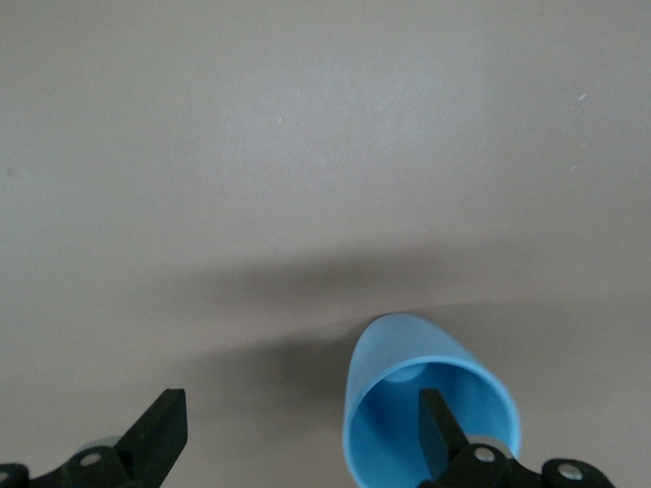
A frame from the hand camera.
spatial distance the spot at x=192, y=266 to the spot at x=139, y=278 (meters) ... 0.037
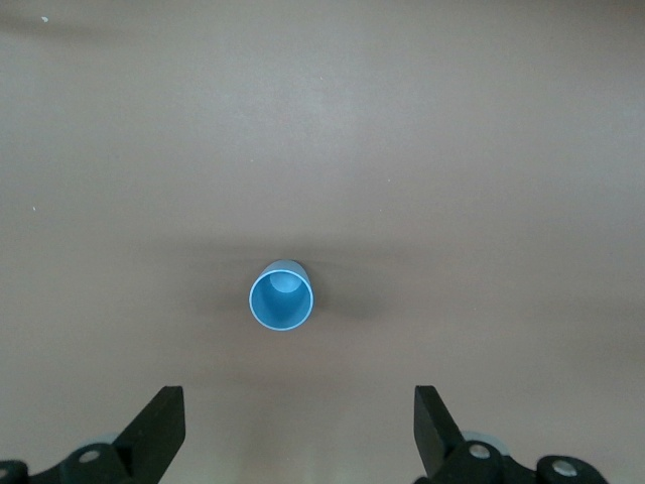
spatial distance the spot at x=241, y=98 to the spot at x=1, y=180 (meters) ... 0.343
